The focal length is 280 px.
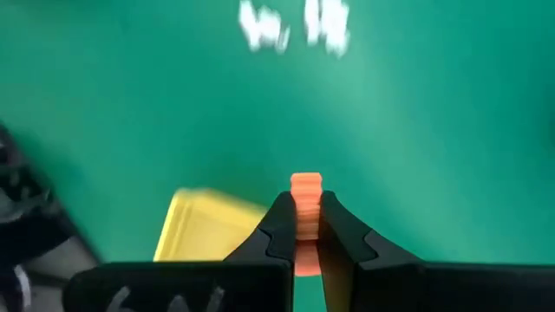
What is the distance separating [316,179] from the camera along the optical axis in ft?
0.342

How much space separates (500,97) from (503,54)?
0.136ft

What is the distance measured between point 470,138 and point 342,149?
0.132 metres

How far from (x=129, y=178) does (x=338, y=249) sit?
30.5 centimetres

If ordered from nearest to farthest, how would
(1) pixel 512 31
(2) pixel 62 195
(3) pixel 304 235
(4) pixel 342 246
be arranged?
(4) pixel 342 246
(3) pixel 304 235
(1) pixel 512 31
(2) pixel 62 195

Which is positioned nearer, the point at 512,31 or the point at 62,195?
the point at 512,31

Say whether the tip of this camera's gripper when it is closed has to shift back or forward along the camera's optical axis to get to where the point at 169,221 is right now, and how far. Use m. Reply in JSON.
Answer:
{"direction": "forward", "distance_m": 0.152}

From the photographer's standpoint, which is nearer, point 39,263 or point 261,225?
point 261,225

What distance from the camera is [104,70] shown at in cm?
29.7

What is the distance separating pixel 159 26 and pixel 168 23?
0.41 inches

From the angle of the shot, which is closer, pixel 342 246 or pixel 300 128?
pixel 342 246

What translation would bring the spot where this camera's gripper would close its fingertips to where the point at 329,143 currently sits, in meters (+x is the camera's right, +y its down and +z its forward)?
(0.043, -0.033, 0.187)

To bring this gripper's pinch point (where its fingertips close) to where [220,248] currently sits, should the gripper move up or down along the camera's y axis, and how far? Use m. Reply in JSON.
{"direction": "down", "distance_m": 0.085}

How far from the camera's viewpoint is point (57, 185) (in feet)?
1.056

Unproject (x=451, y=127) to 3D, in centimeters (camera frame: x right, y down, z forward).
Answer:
(17.6, -3.0, 28.7)

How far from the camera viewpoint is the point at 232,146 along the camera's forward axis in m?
0.302

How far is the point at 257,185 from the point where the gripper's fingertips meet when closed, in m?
0.199

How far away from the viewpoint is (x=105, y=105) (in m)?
0.303

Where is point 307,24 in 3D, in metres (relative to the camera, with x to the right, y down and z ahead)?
(0.028, -0.129, 0.275)

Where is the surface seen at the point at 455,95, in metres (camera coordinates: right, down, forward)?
(0.178, -0.062, 0.282)

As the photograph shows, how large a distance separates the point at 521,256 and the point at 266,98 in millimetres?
326

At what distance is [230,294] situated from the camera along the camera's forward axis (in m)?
0.036

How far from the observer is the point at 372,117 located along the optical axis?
0.289 meters

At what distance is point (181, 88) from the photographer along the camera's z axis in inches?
11.64

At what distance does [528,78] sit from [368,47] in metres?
0.160

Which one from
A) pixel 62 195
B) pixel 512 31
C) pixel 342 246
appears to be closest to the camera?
pixel 342 246

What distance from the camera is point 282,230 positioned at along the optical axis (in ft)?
0.240
